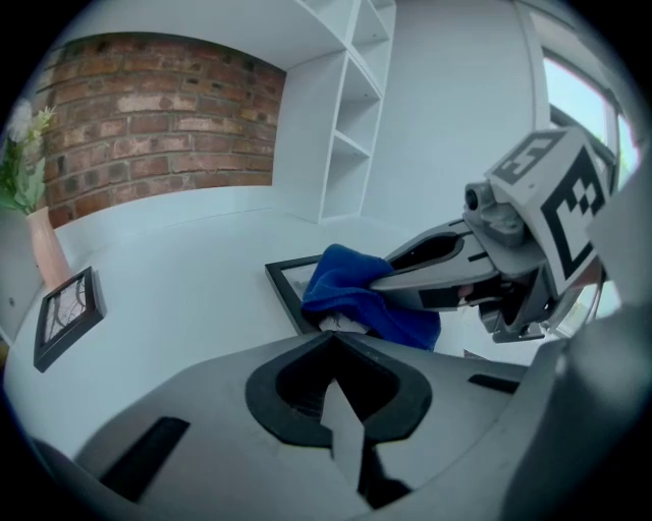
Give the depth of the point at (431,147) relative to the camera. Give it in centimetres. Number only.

52.6

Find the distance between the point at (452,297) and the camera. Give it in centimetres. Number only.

8.5

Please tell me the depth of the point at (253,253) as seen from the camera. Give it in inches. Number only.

9.1

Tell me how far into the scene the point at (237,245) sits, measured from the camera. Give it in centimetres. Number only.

24.5

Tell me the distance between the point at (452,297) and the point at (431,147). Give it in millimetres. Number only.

789

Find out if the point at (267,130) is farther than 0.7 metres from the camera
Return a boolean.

False

